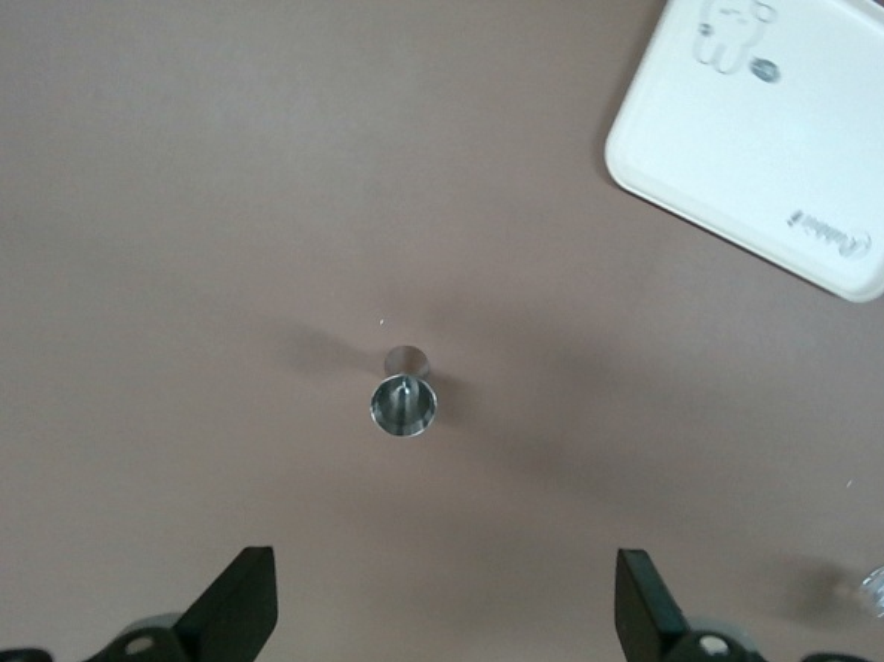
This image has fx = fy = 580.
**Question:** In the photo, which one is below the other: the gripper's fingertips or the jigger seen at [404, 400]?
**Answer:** The gripper's fingertips appear below the jigger seen at [404, 400] in the photo.

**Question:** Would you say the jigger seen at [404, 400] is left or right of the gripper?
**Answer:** For the jigger seen at [404, 400], it's left.

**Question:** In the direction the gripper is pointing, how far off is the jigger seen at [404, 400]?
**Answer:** About 26.4 centimeters, forward only.

